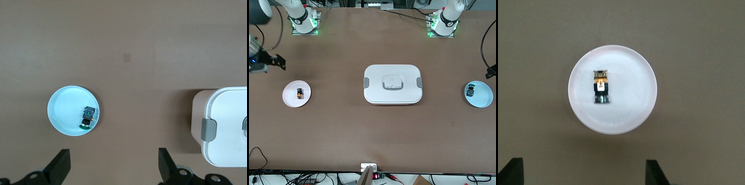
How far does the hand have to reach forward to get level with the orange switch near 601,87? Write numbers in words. twenty-seven centimetres
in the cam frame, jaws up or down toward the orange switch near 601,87 up
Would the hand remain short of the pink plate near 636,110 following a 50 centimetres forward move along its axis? no
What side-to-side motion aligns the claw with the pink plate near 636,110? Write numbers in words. right by nine centimetres
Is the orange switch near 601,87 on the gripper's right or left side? right
